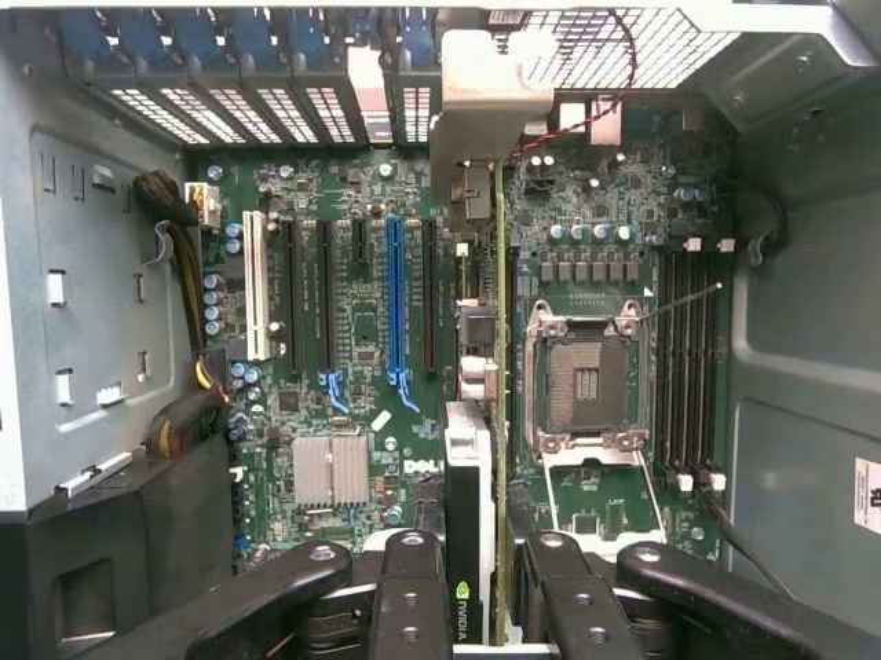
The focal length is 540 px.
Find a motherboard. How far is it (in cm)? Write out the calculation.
Pixel: (353, 303)
Edges: (213, 345), (726, 331)
Span in the image = √((726 - 213)² + (345 - 331)²) = 513 px
True span ≈ 31.4 cm
Depth = focal length × true span / span in the image = 540 × 31.4 / 513 = 33.1 cm
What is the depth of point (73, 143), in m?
0.215
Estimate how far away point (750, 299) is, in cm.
32.3
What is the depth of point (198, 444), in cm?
27.7
